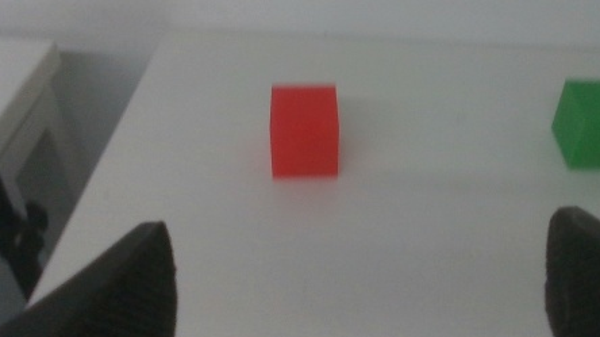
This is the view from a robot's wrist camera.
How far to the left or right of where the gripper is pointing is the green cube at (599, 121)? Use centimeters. Best guess: 18.9 cm to the right.
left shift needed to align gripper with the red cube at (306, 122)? Yes
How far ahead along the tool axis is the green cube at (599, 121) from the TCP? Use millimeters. About 330 mm, forward only.
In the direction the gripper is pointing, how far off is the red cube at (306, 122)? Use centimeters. The red cube at (306, 122) is 31.2 cm ahead.
